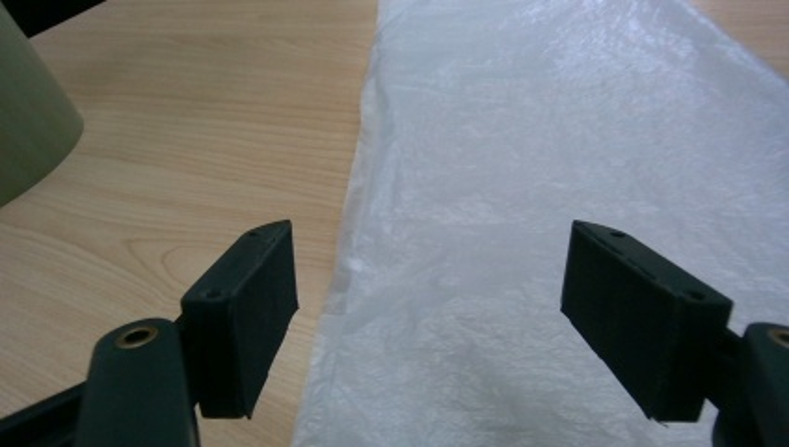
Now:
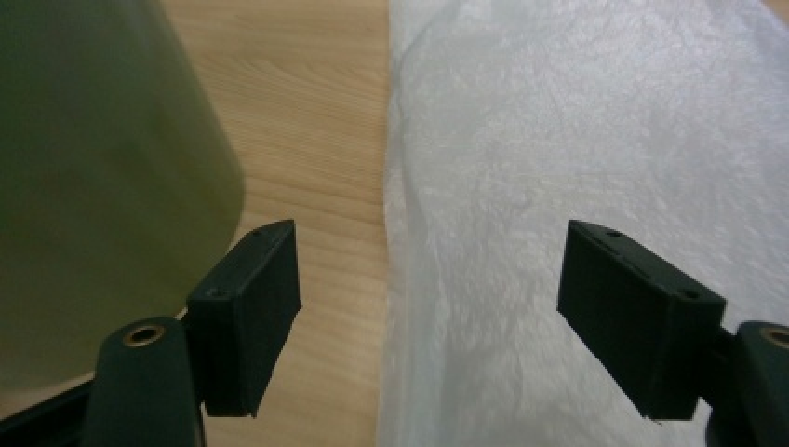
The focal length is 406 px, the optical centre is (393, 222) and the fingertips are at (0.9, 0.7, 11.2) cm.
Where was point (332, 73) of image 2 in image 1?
[331, 44]
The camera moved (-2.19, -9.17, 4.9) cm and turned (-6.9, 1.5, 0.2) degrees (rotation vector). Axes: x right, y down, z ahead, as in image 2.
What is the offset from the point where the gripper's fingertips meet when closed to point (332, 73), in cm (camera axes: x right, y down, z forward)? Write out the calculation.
In image 1: (331, 44)
Lens distortion: small
Corrected for the turn = (331, 44) rotated by (6.9, -1.5, -0.2) degrees = (315, -19)
Disparity in y = -19 - 73 = -92 px
Pixels from centre = -19 - 222 = -241 px
Depth = (focal length * move down - pixels from centre * move ahead) / disparity = (406 * (-9.17) - (-241) * 4.9) / (-92) = (-3723.02 - (-1180.9)) / (-92) = -2542.12 / (-92) = 27.6 cm
Right of the camera = (x - centre x) * depth / focal length = (332 - 393) * 27.6 / 406 = -4.1 cm
Down from the camera = (y - centre y) * depth / focal length = (73 - 222) * 27.6 / 406 = -10.1 cm
From the fingertips = (right, down, depth) - fingertips = (-4.1, -10.1, 27.6) - (0.9, 0.7, 11.2) = (-5.0, -10.8, 16.4) cm
Would the fingertips close on that exact spot? no
